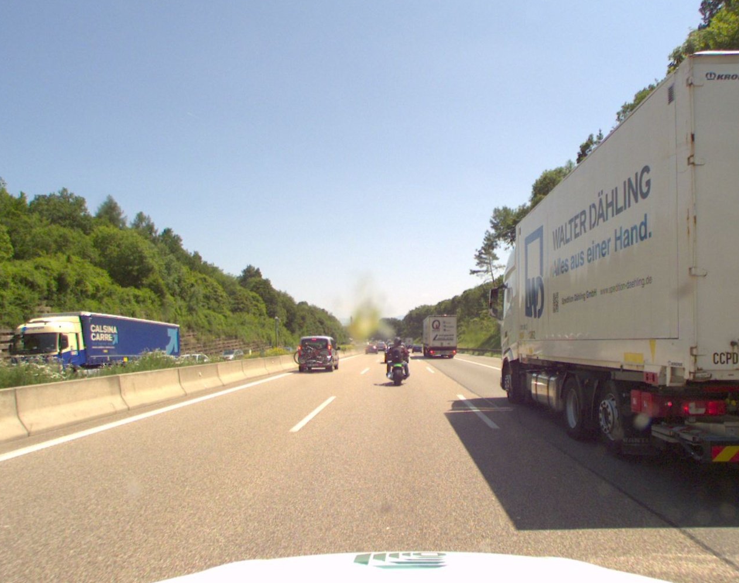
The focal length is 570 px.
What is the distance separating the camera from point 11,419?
936 centimetres

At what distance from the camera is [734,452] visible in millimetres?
4440

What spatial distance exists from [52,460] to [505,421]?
7.18 meters

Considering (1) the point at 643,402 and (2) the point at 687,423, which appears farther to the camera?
(1) the point at 643,402

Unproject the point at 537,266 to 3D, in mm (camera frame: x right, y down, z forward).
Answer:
(3109, -425, 10291)

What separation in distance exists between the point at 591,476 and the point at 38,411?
925cm

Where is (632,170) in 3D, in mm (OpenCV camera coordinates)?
(2932, -1311, 6295)

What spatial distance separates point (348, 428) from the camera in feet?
31.3

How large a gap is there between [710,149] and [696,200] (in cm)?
42

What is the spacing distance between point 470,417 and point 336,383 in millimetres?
10319

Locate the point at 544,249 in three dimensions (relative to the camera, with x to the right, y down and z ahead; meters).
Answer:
(3.12, -0.71, 9.97)

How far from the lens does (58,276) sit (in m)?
51.9

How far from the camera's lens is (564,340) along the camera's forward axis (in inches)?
341

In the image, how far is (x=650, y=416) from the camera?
5.82 m

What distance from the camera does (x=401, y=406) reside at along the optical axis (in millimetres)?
12779

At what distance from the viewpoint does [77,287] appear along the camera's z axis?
54.5 m

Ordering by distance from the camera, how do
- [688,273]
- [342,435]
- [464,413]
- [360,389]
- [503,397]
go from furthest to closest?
[360,389] → [503,397] → [464,413] → [342,435] → [688,273]

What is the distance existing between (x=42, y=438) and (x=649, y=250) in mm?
9328

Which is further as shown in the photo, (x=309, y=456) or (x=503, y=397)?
(x=503, y=397)

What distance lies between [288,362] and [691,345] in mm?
28992

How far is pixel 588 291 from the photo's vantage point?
24.9ft

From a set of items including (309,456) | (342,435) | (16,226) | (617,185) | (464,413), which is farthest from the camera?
(16,226)

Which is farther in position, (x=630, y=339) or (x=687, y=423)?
(x=630, y=339)
